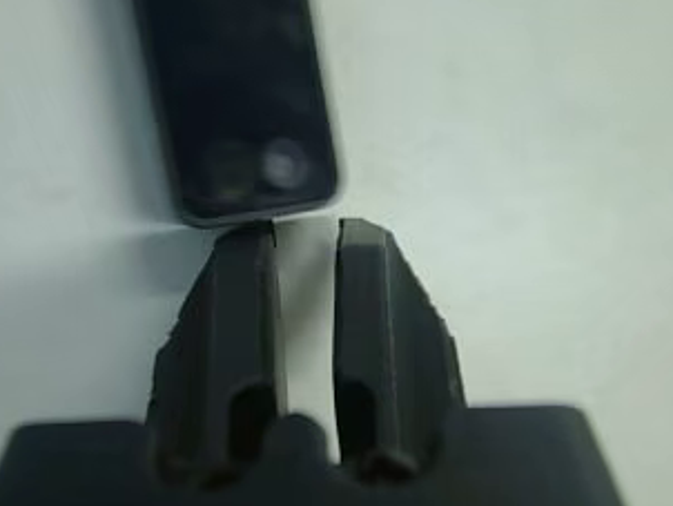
Tell me if the point at (210,108) is beyond 40 mm from the camera. Return a boolean. true
What's the depth of the point at (533,163) in this frame? I'd estimate 130 mm.
Find the depth of the point at (281,159). 110 mm or so.
please estimate depth for the point at (669,413) Estimated at 141 mm.
Which one is farther, camera-wise: the point at (469,1) or the point at (393,386)? The point at (469,1) is more distant.
